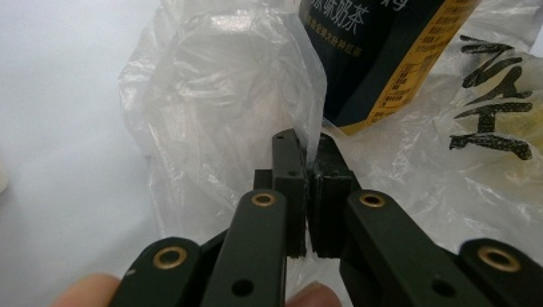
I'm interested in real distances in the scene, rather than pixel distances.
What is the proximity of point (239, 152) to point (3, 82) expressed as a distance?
12.0 centimetres

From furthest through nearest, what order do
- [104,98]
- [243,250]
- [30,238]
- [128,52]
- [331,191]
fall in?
[128,52] > [104,98] > [30,238] > [331,191] > [243,250]

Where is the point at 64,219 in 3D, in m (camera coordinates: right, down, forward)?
(-0.076, 0.024, 0.106)

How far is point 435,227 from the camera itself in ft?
0.444

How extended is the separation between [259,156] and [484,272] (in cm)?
7.8

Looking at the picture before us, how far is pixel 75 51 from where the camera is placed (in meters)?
0.155

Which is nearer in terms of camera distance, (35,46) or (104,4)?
(35,46)

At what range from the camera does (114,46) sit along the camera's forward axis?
0.532 feet

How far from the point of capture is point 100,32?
0.166 metres

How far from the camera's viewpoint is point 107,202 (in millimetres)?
114

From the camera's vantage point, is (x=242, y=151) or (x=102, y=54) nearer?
(x=242, y=151)

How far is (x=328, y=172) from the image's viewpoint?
79mm

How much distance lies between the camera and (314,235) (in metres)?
0.082

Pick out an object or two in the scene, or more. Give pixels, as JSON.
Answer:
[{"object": "plastic bag", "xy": [220, 91]}]

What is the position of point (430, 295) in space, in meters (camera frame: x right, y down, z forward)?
(0.025, 0.023, 0.046)

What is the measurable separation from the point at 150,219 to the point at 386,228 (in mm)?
77

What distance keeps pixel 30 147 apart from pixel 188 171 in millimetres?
69

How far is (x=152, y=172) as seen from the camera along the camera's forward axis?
0.112m
